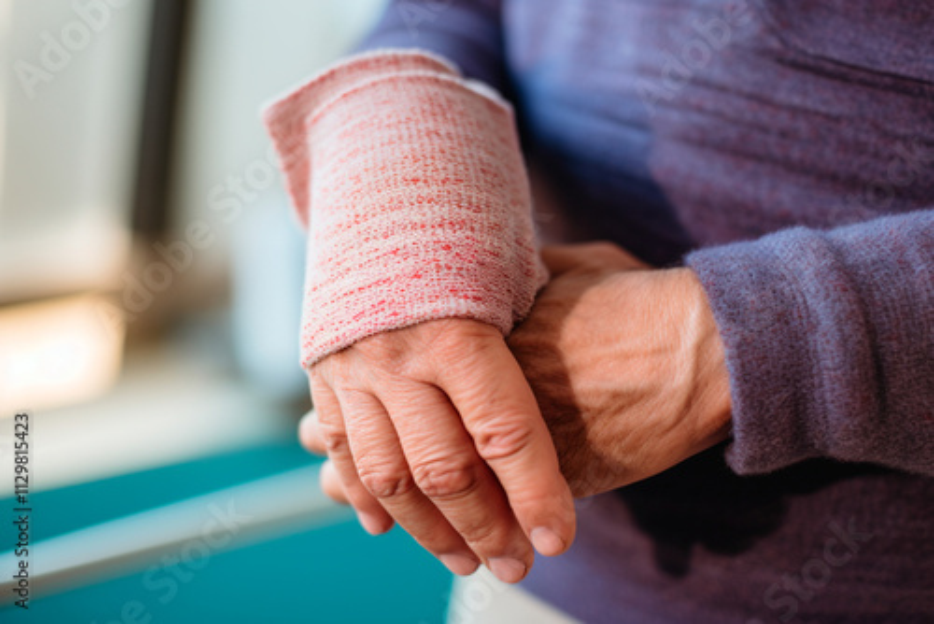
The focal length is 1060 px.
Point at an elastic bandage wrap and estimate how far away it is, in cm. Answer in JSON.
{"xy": [406, 200], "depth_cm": 41.5}
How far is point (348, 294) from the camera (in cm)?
40.4
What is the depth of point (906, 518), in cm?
48.2
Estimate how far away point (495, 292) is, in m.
0.406
